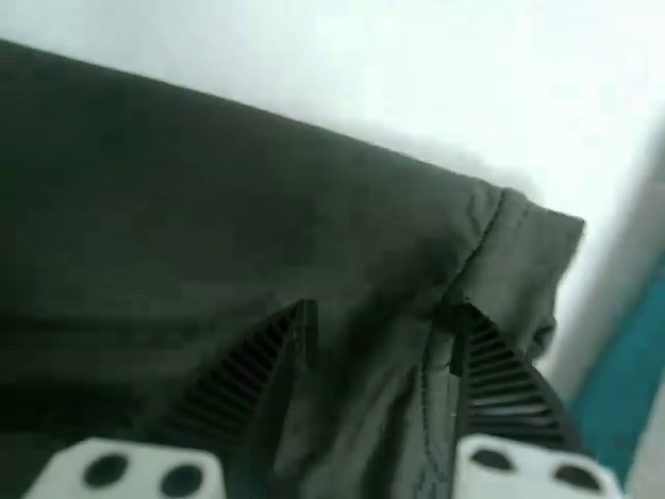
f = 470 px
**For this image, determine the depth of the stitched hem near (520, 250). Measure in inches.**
That's 5.6 inches.

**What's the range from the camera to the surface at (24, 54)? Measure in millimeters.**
I'd estimate 136 millimeters.

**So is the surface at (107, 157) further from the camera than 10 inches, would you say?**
no

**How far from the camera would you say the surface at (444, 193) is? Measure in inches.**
Maybe 5.5 inches.

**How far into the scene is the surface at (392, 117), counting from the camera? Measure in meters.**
The surface at (392, 117) sits about 0.145 meters away.

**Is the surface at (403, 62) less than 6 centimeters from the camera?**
no

